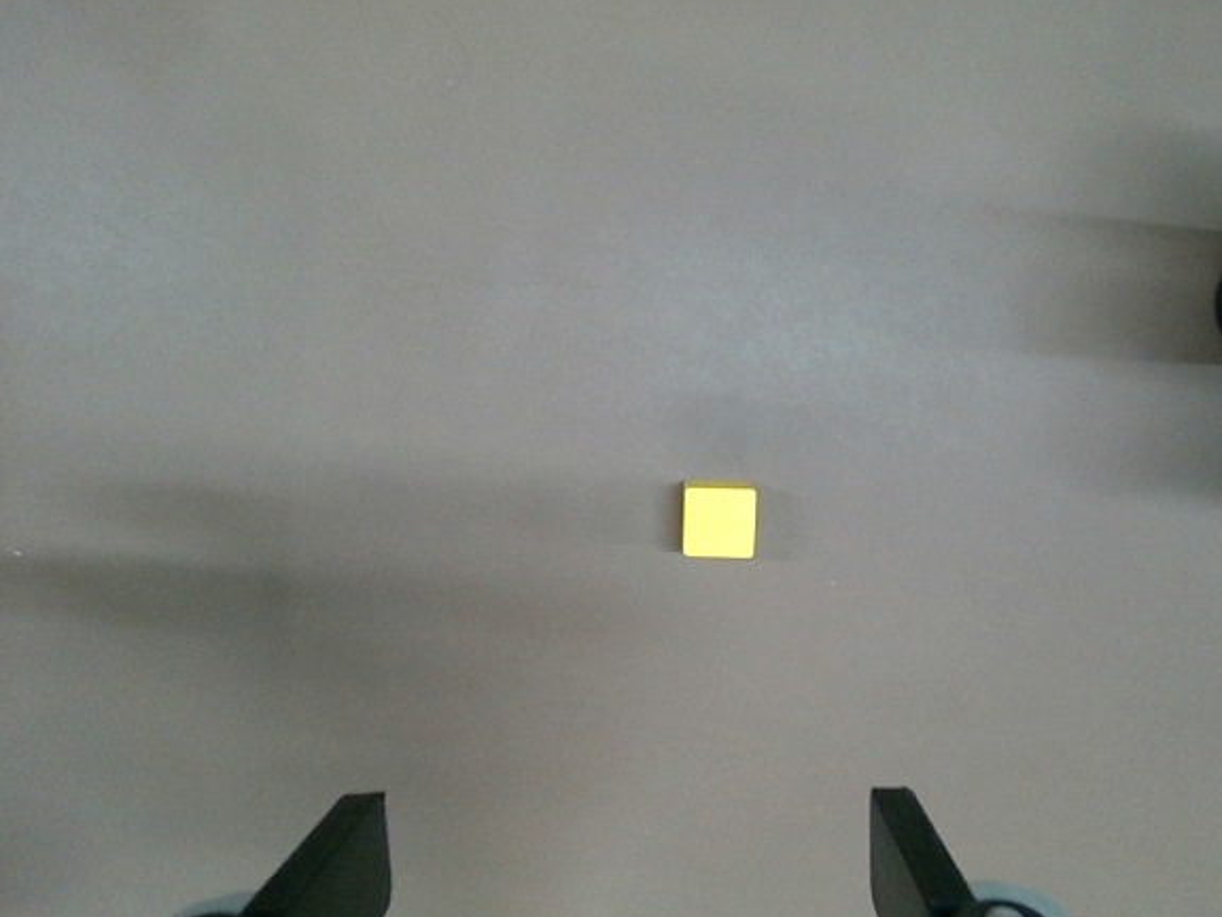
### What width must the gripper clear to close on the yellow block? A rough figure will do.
Maybe 5 cm.

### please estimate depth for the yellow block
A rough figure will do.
Approximately 58 cm.

